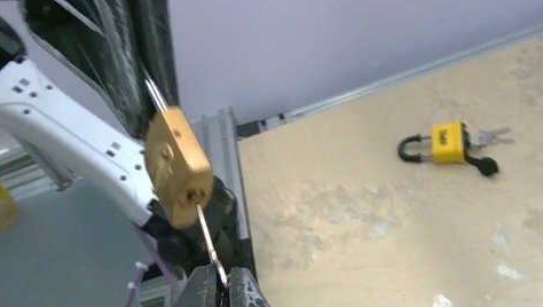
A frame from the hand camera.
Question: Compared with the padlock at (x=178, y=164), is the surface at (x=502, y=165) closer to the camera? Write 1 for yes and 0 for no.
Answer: 0

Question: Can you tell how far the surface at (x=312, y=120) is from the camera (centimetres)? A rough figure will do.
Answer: ~74 cm.

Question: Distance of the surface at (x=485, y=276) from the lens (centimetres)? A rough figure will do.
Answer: ~49 cm.

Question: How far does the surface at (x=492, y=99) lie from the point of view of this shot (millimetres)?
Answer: ~656 mm.

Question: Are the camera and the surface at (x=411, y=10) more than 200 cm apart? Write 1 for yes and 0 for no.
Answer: 0

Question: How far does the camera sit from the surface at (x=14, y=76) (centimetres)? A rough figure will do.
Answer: ~46 cm.

